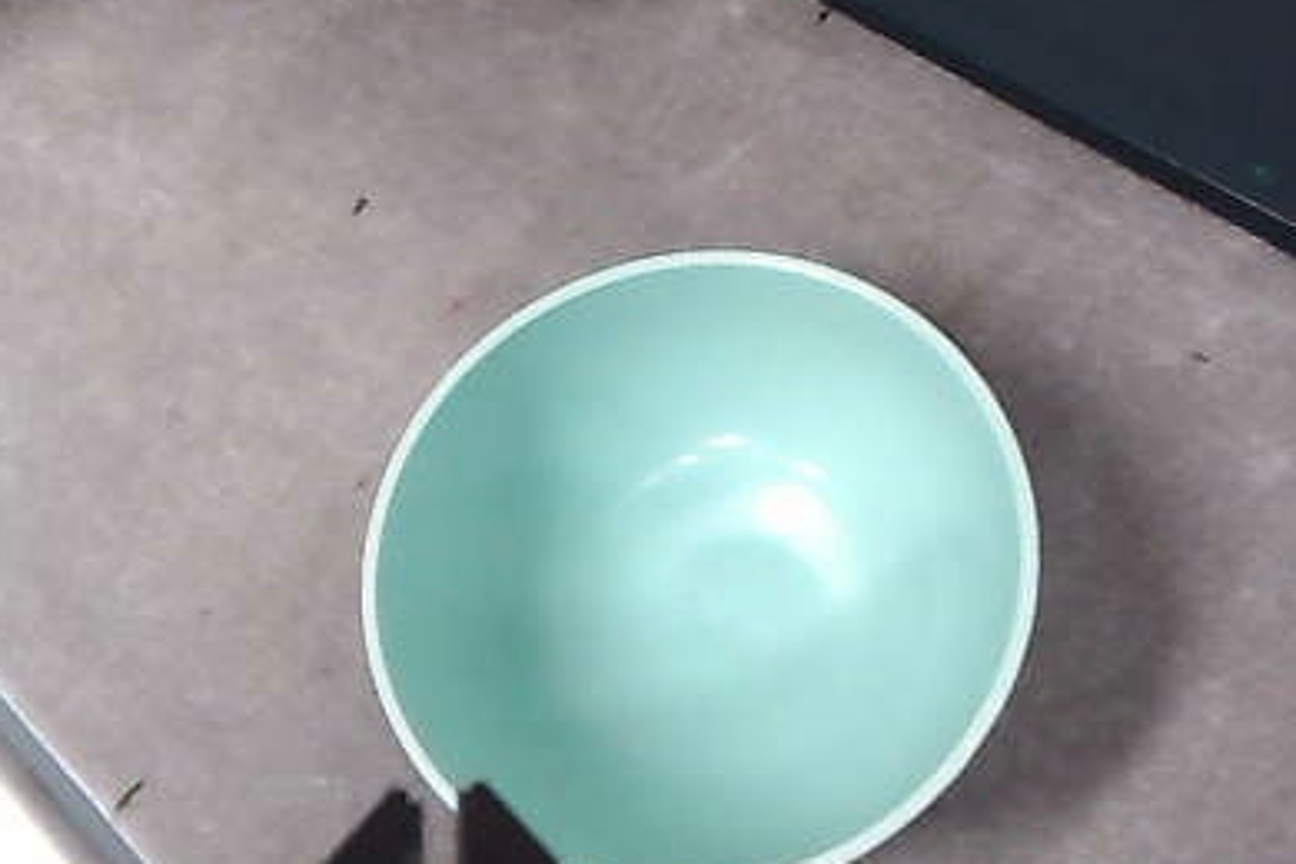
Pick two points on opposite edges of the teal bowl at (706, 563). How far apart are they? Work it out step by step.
True size ≈ 11.8 cm
Edge pixels: (423, 409), (984, 733)
Size in pixels = √((984 − 423)² + (733 − 409)²) = 648 px
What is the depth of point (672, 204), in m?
0.351
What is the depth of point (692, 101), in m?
0.358
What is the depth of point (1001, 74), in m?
0.326
